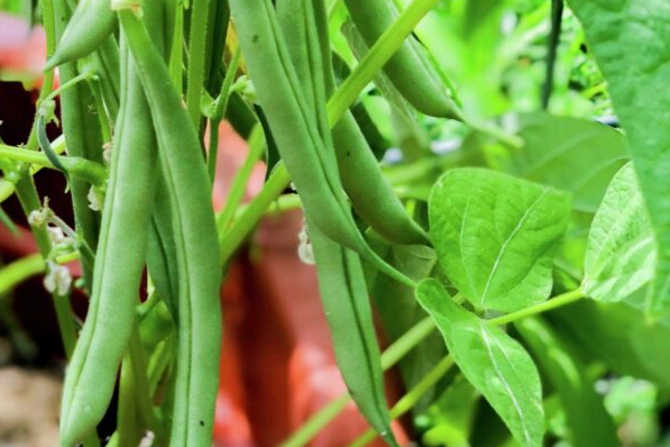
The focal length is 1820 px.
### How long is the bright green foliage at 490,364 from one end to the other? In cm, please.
About 4.1 cm.

